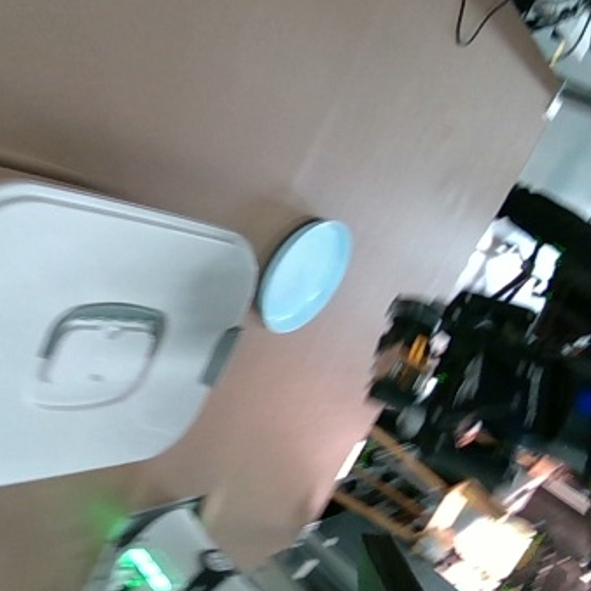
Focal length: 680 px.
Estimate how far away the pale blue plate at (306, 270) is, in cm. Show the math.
Actual size ≈ 18.6 cm
Edges: (271, 330), (336, 220)
Size in pixels = sqrt((336 - 271)^2 + (330 - 220)^2) = 128 px
Distance = focal length * actual size / size in pixels = 680 * 18.6 / 128 = 98.8 cm
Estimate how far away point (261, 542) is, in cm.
149.0
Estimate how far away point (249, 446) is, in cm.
119.7
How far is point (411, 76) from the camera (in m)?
0.96
